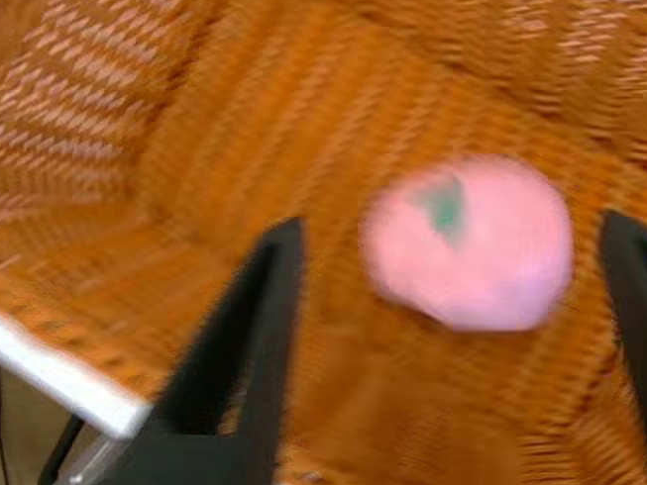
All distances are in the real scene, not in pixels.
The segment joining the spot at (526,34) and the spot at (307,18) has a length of 12.5 centimeters.
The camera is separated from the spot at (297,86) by 34.6 centimeters.
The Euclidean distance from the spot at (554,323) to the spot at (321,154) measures 14.7 centimeters.
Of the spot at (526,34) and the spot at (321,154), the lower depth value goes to the spot at (526,34).
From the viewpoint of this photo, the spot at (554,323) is 30.6 centimeters away.
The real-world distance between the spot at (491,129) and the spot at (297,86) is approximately 10.5 centimeters.
